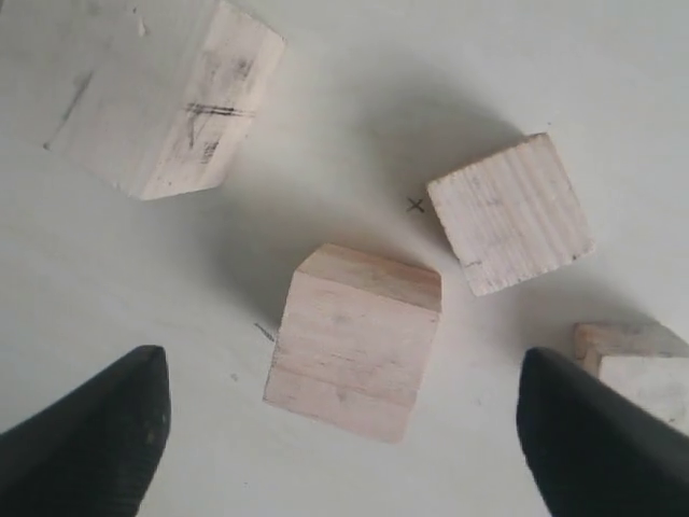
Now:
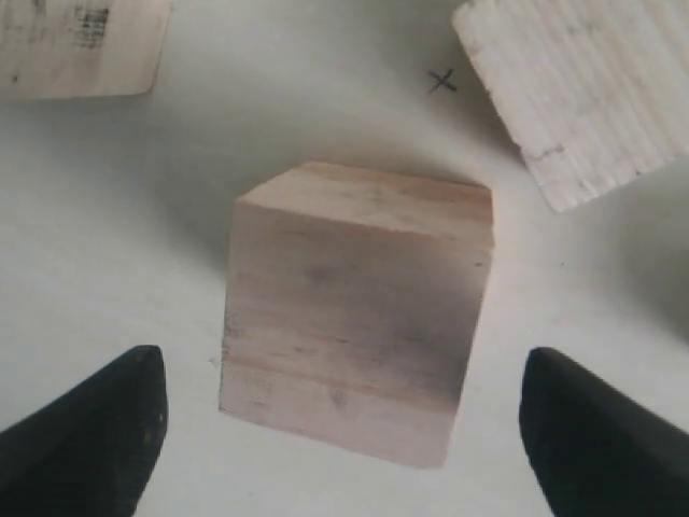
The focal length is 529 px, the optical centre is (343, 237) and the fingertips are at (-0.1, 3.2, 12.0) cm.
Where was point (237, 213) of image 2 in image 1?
[295, 277]
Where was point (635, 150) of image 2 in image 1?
[518, 268]
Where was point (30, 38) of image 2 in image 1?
[182, 161]
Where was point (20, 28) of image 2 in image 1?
[180, 157]
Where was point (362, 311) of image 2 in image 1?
[362, 343]
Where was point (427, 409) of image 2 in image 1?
[396, 405]
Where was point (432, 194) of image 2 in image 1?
[406, 276]
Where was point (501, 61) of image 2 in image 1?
[450, 213]
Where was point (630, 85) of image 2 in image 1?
[516, 235]
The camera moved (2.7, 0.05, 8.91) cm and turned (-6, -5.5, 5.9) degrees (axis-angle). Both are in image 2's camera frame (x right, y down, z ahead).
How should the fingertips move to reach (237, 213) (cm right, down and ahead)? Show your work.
Match in image 1: (295, 277)
Lens distortion: small
With the camera's turn undone = (295, 277) rotated by (6, 5.5, -5.9) degrees = (347, 224)
Disparity in x = 347 - 237 = 110 px
Pixels from centre = 347 - 343 = 4 px
Depth = (focal length * move right - pixels from centre * move ahead) / disparity = (529 * 2.7 - 4 * 8.91) / 110 = (1428.3 - 35.64) / 110 = 1392.66 / 110 = 12.7 cm
Right of the camera = (x - centre x) * depth / focal length = (237 - 343) * 12.7 / 529 = -2.5 cm
Down from the camera = (y - centre y) * depth / focal length = (213 - 237) * 12.7 / 529 = -0.6 cm
From the fingertips = (right, down, depth) - fingertips = (-2.5, -0.6, 12.7) - (-0.1, 3.2, 12.0) = (-2.4, -3.8, 0.7) cm
Between the fingers? no
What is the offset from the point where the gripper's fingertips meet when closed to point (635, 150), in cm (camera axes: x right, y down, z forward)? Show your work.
Match in image 1: (518, 268)
Lens distortion: small
With the camera's turn undone = (518, 268) rotated by (6, 5.5, -5.9) degrees = (576, 191)
Disparity in x = 576 - 635 = -59 px
Pixels from centre = 576 - 343 = 233 px
Depth = (focal length * move right - pixels from centre * move ahead) / disparity = (529 * 2.7 - 233 * 8.91) / (-59) = (1428.3 - 2076.03) / (-59) = -647.73 / (-59) = 11.0 cm
Right of the camera = (x - centre x) * depth / focal length = (635 - 343) * 11.0 / 529 = 6.1 cm
Down from the camera = (y - centre y) * depth / focal length = (150 - 237) * 11.0 / 529 = -1.8 cm
From the fingertips = (right, down, depth) - fingertips = (6.1, -1.8, 11.0) - (-0.1, 3.2, 12.0) = (6.2, -5.0, -1.0) cm
Between the fingers? no
